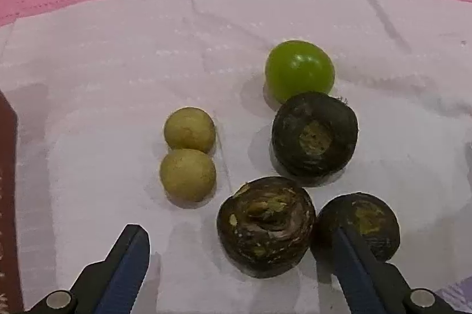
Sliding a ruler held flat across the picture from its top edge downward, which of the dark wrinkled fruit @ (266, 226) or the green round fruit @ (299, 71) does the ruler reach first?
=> the green round fruit
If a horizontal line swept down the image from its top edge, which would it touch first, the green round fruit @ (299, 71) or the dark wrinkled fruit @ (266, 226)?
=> the green round fruit
